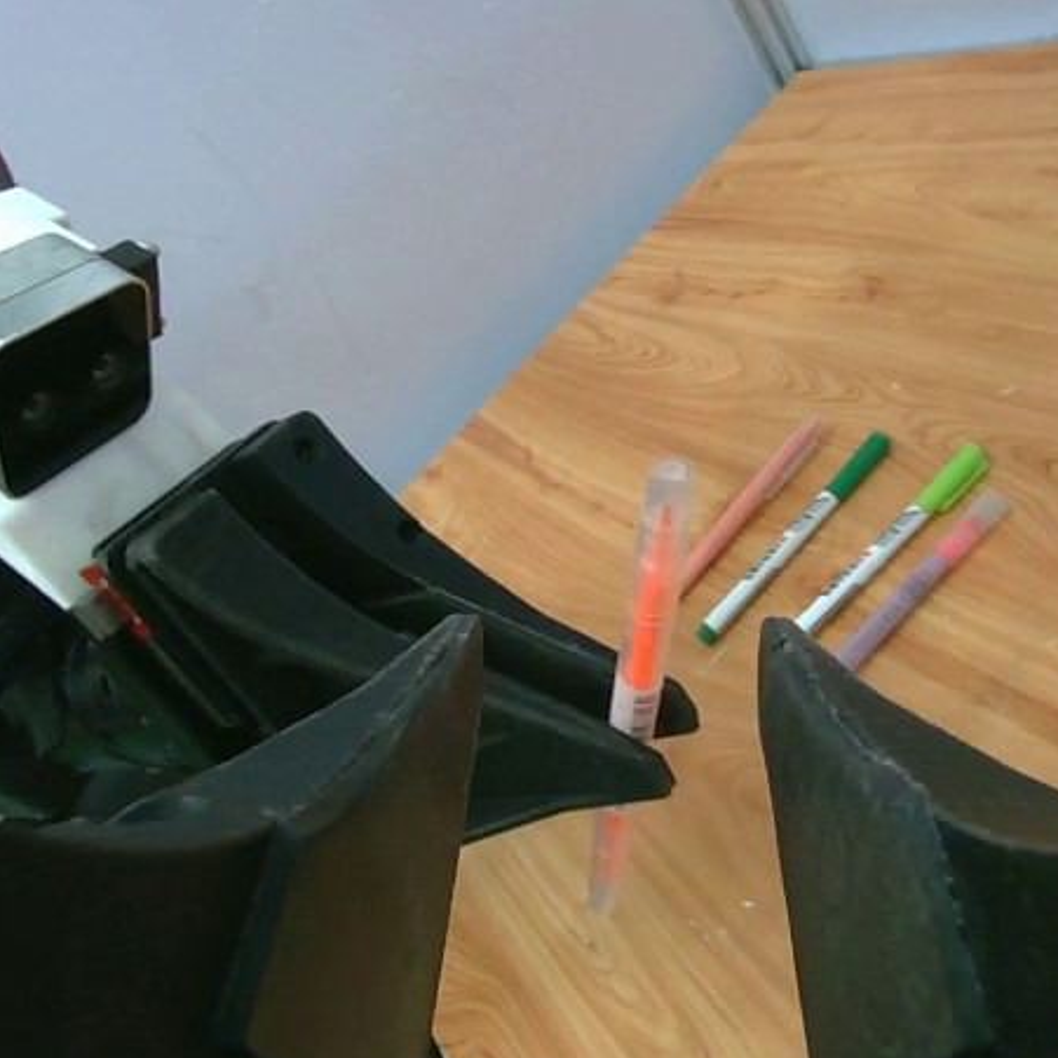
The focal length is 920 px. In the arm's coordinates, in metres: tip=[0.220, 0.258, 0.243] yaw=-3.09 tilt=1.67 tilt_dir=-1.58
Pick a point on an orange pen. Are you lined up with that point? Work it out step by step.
Orange pen: at (636, 679)
Where the gripper would land, going straight down: (988, 1040)
Error right in the image ≈ -0.011 m
Error up in the image ≈ 0.019 m
Image right, in the arm's axes = (cos(yaw), sin(yaw)) = (cos(-3.09), sin(-3.09)) = (-0.999, -0.052)
Image up, in the arm's axes = (-sin(yaw), cos(yaw)) = (0.052, -0.999)
Move = error right × image right + error up × image up = -0.011 × (-0.999, -0.052) + 0.019 × (0.052, -0.999) = (0.012, -0.018) m
Goal = tip + move = (0.220, 0.258) + (0.012, -0.018) = (0.232, 0.240) m
Length of the move = √(0.012² + (-0.018)²) = 0.022 m
Lined up (within 0.02 m)? 0.022 ≥ 0.02, so no
